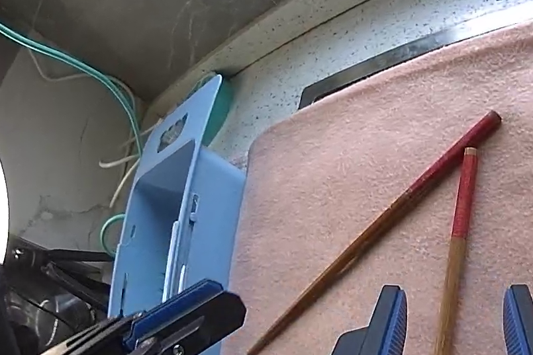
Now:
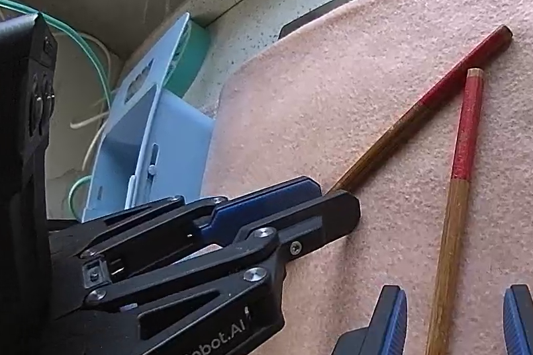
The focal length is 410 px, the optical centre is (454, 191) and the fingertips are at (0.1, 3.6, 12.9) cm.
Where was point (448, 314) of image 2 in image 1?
[449, 339]
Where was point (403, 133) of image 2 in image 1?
[413, 198]
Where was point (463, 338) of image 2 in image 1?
out of view
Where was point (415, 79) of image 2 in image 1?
[423, 153]
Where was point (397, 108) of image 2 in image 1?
[409, 177]
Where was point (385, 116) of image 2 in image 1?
[399, 183]
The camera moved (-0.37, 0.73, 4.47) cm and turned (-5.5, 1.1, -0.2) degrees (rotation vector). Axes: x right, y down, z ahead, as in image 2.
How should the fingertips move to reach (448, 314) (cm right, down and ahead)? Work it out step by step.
Match in image 1: (449, 339)
Lens distortion: too large to triangulate
Depth ≈ 13.8 cm
Right of the camera ≈ -0.2 cm
Down from the camera ≈ 4.3 cm
Offset = (right, down, depth) - fingertips = (-0.2, 4.3, 13.8) - (0.1, 3.6, 12.9) = (-0.3, 0.7, 0.9) cm
Between the fingers? maybe
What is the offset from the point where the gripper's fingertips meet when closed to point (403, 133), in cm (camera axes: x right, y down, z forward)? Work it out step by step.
Match in image 1: (413, 198)
Lens distortion: small
Corrected for the turn = (413, 198) rotated by (5.5, -1.1, 0.2) degrees = (405, 158)
Shift in y = 158 - 133 = 25 px
Pixels from centre = 158 - 191 = -33 px
Depth = (focal length * move down - pixels from centre * move ahead) / shift = (410 * 0.73 - (-33) * 4.47) / 25 = (299.3 - (-147.51)) / 25 = 446.81 / 25 = 17.9 cm
Right of the camera = (x - centre x) * depth / focal length = (403 - 454) * 17.9 / 410 = -2.2 cm
Down from the camera = (y - centre y) * depth / focal length = (133 - 191) * 17.9 / 410 = -2.5 cm
Offset = (right, down, depth) - fingertips = (-2.2, -2.5, 17.9) - (0.1, 3.6, 12.9) = (-2.3, -6.1, 5.0) cm
Between the fingers? no
